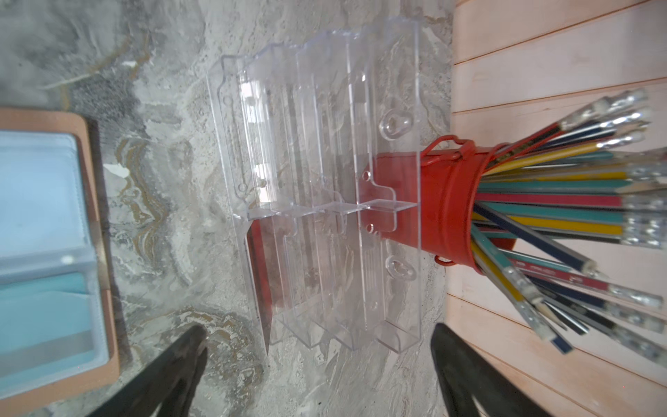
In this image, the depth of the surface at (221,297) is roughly 7.6 inches.
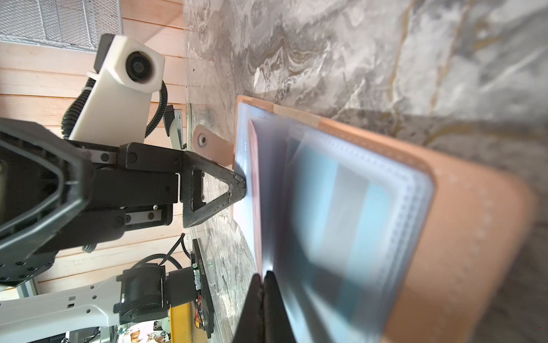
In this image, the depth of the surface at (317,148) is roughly 3.5 inches.
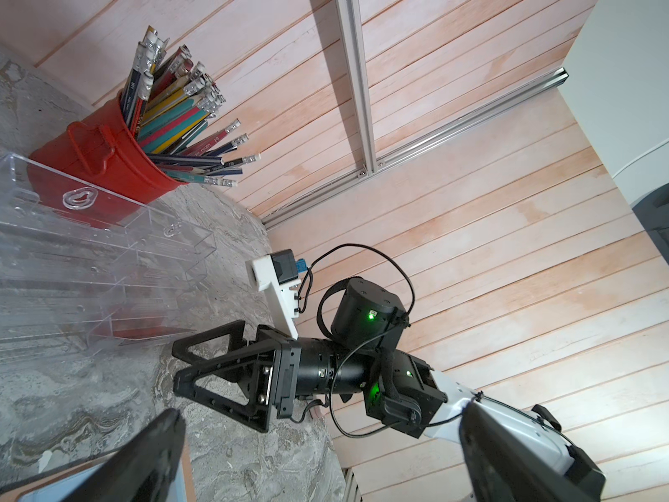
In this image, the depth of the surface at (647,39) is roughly 46.9 inches.
